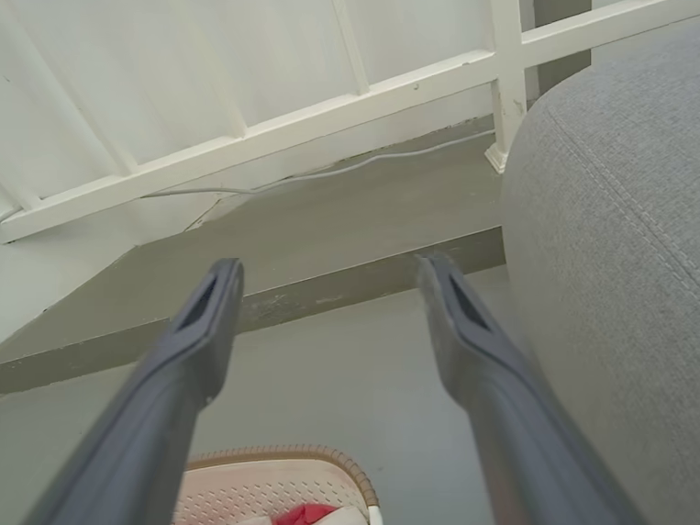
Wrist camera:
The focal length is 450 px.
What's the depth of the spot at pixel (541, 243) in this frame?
Approximately 33 centimetres

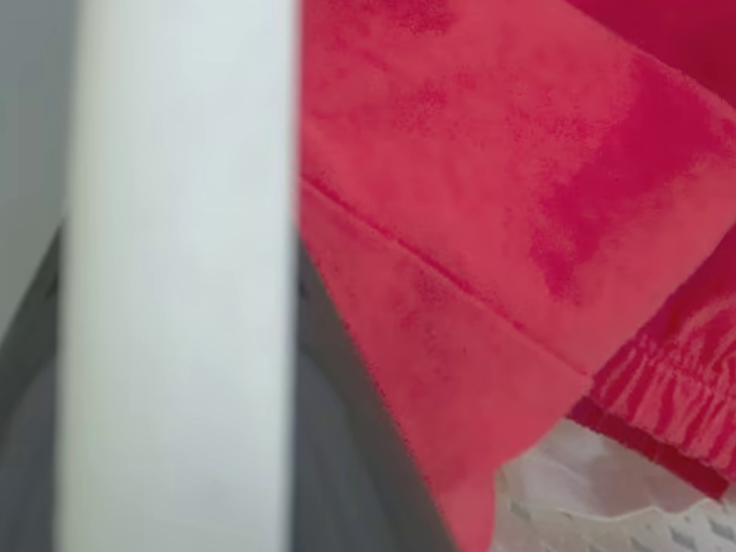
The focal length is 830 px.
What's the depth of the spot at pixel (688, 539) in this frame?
Approximately 20 centimetres

